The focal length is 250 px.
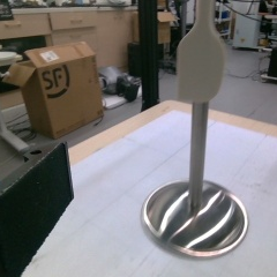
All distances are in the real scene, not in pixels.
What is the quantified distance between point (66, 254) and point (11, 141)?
5.421 feet

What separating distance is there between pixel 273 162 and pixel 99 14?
9.654ft

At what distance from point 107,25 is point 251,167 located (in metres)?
3.012

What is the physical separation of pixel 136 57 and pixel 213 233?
10.036 ft

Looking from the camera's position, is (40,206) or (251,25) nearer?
(40,206)

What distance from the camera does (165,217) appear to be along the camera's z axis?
33.8 centimetres

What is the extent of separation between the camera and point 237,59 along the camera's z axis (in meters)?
4.176

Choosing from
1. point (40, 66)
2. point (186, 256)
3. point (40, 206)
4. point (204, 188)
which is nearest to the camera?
point (40, 206)

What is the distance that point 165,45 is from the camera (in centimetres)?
353.1

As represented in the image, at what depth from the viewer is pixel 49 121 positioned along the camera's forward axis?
1863 millimetres

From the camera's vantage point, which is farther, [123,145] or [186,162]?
[123,145]

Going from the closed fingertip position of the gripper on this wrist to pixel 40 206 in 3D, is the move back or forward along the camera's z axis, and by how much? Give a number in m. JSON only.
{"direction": "back", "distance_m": 0.035}

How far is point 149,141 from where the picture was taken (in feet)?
1.757

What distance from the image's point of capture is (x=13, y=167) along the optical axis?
5.368ft

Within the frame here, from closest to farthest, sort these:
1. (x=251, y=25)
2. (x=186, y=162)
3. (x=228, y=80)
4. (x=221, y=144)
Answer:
(x=186, y=162) < (x=221, y=144) < (x=228, y=80) < (x=251, y=25)

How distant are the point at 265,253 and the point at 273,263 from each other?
0.047 ft

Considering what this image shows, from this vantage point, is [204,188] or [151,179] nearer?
[204,188]

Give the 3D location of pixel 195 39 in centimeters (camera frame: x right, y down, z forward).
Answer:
(5.3, -9.1, 22.6)

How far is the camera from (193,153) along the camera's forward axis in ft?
0.967

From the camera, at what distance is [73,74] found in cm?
187.7

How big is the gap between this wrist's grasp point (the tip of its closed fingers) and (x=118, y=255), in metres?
0.234

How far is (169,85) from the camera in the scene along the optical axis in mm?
2989

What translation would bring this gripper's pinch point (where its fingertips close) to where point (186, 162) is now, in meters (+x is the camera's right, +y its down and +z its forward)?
(0.068, 0.037, 0.349)

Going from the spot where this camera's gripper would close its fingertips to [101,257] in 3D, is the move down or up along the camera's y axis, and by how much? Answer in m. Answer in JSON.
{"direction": "down", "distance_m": 0.133}

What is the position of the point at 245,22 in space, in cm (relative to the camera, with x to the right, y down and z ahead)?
(197.2, -214.5, 441.7)

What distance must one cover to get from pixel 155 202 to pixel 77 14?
9.231 ft

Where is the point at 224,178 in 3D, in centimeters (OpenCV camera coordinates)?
(14.6, 6.7, 41.0)
